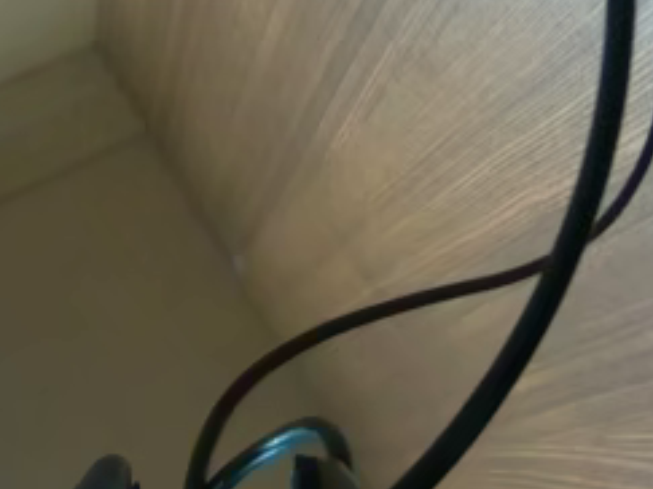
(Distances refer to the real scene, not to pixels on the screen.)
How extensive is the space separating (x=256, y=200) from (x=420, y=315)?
199 millimetres

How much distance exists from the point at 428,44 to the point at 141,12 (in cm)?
37.3

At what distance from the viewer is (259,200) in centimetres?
73.2

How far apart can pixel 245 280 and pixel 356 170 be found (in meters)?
0.317

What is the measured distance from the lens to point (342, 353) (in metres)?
0.749

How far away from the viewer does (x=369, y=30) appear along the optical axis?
475mm

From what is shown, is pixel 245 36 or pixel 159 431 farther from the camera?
pixel 159 431

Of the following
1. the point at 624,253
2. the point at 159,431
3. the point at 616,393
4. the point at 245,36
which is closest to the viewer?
the point at 624,253

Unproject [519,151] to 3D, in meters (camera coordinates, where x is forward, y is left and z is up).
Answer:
(0.429, -0.091, 0.045)

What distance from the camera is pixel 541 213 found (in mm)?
440

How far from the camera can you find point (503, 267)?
49.0 centimetres

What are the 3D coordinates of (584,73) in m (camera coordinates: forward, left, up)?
(0.370, -0.105, 0.071)

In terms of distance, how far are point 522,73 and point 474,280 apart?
0.156 meters

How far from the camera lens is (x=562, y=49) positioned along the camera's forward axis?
0.372m

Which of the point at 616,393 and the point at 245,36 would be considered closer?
the point at 616,393

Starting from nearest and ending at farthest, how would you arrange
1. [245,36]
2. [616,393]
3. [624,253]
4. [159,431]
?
[624,253] → [616,393] → [245,36] → [159,431]

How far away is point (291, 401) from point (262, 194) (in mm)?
225

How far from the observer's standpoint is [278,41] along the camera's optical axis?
56.7 cm

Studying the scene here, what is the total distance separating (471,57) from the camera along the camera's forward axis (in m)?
0.420

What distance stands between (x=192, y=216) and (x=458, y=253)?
40.3 centimetres

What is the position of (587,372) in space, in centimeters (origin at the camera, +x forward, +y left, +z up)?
(47.8, -13.3, -6.5)

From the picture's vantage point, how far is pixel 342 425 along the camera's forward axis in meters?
0.843
